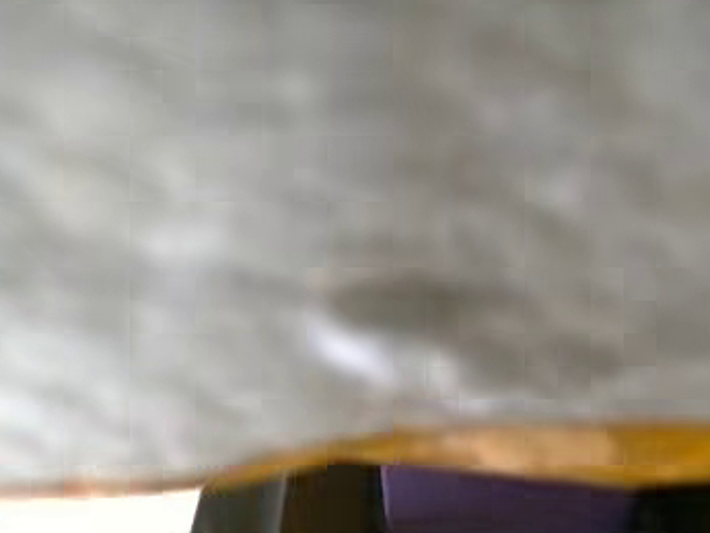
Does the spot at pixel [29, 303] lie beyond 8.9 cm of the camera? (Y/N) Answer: N.
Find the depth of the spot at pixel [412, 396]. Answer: 6.1 cm.
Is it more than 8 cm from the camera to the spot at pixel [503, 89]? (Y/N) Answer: N.
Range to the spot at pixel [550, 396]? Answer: 6.1 cm.
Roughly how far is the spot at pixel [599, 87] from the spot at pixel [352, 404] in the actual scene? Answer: 2.9 cm.
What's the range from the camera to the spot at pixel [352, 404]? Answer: 6.2 cm.
